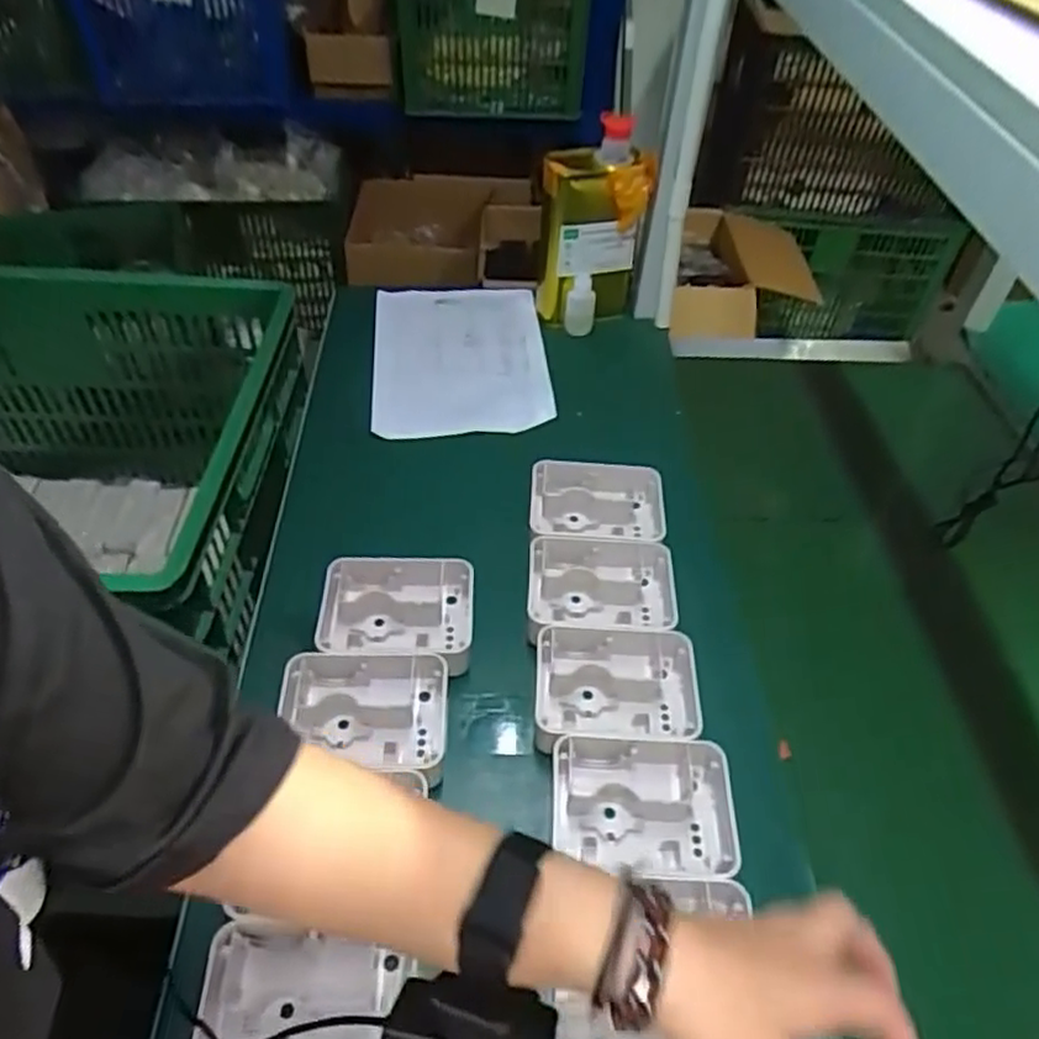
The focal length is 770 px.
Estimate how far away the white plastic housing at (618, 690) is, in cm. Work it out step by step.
Edge pixels: (535, 690), (698, 690)
Actual size ~ 13.3 cm
Size in pixels = 698 - 535 = 163 px
Depth = focal length * actual size / size in pixels = 770 * 13.3 / 163 = 62.8 cm
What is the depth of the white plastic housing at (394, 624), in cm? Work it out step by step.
Edge pixels: (317, 618), (472, 618)
Actual size ~ 13.6 cm
Size in pixels = 472 - 317 = 155 px
Depth = focal length * actual size / size in pixels = 770 * 13.6 / 155 = 67.6 cm
